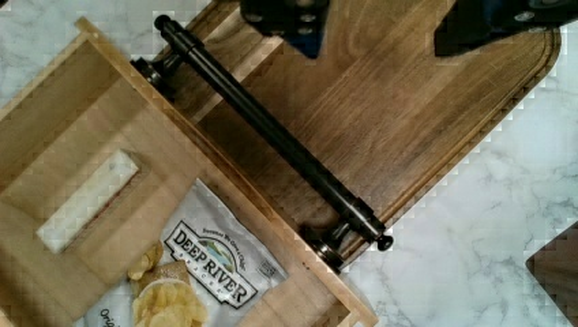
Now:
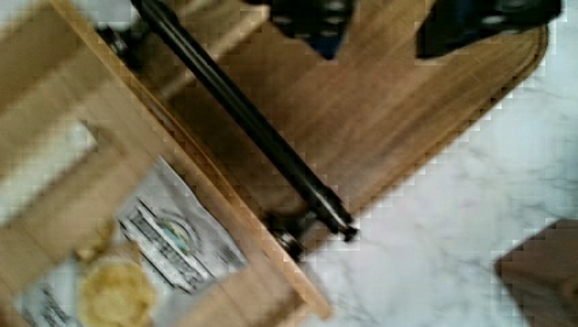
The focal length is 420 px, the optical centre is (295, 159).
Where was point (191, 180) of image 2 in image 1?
[228, 199]
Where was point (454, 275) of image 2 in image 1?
[488, 275]
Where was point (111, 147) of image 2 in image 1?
[151, 172]
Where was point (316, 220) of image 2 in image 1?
[350, 230]
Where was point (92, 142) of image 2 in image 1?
[133, 168]
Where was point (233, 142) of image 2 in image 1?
[264, 160]
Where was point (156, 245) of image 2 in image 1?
[201, 264]
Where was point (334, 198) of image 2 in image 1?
[366, 208]
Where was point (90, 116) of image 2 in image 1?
[130, 144]
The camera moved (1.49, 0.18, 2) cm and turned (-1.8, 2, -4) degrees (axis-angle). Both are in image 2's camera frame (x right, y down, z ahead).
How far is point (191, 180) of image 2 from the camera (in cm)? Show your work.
In image 1: (228, 199)
Lens distortion: small
Corrected for the turn = (228, 199) rotated by (1.8, -2, 4) degrees = (211, 181)
Shift in x = 211 − 191 = 20 px
Pixels from centre = 211 − 295 = -84 px
Depth = (focal length × move right − pixels from centre × move ahead) / shift = (420 × 1.49 − (-84) × 2) / 20 = (625.8 − (-168)) / 20 = 793.8 / 20 = 39.7 cm
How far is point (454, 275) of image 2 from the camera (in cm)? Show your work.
In image 1: (488, 275)
Lens distortion: small
Corrected for the turn = (488, 275) rotated by (1.8, -2, 4) degrees = (461, 272)
Shift in x = 461 − 454 = 7 px, too small to triangulate
Estimated depth ≈ 42.6 cm
